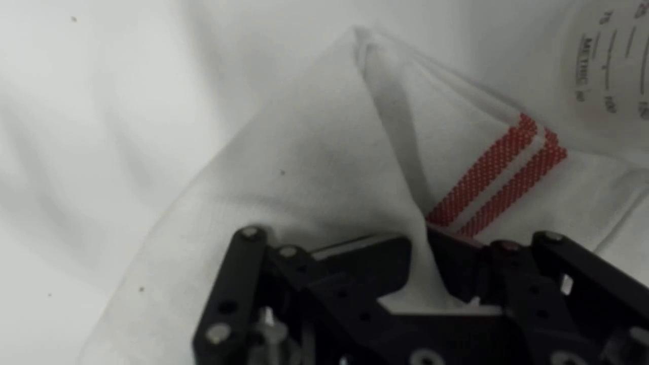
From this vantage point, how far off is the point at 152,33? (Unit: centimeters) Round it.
about 12 centimeters
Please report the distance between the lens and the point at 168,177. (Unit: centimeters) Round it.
about 14 centimeters
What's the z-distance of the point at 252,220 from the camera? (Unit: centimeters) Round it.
about 14 centimeters
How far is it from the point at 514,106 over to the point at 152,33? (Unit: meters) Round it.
about 0.14 meters
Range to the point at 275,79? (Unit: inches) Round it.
about 5 inches
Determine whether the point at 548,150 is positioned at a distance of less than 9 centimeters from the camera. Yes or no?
no
